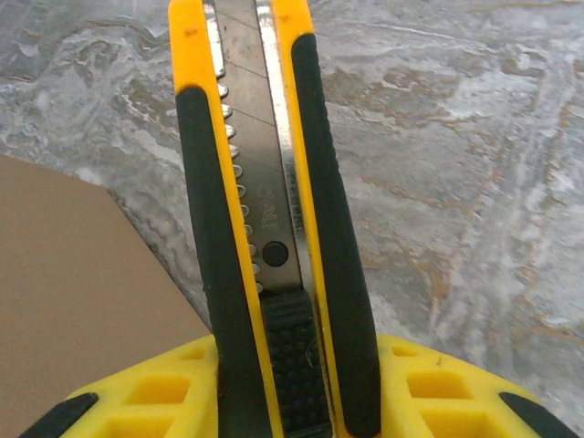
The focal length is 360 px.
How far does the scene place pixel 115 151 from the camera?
311 millimetres

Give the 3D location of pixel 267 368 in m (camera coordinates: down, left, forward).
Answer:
(0.031, 0.005, 0.075)

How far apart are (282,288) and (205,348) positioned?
22 millimetres

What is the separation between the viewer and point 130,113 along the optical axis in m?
0.314

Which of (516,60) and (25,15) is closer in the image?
(516,60)

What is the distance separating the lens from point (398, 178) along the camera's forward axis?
23.6 centimetres

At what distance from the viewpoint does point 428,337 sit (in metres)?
0.213

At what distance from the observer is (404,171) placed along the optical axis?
0.774ft

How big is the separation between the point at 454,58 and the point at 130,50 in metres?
0.282

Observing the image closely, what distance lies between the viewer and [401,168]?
237mm

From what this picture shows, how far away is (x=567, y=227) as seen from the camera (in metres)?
0.203

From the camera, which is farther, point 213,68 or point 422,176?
point 422,176

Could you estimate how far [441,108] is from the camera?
0.237 metres

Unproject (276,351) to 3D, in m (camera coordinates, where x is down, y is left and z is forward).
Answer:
(0.028, 0.003, 0.075)

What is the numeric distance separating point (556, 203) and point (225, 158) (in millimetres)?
215

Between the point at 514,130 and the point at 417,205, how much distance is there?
76 millimetres

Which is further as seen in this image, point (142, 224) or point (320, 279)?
point (142, 224)

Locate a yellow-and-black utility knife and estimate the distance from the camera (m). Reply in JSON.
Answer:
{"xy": [265, 228], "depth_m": 0.080}
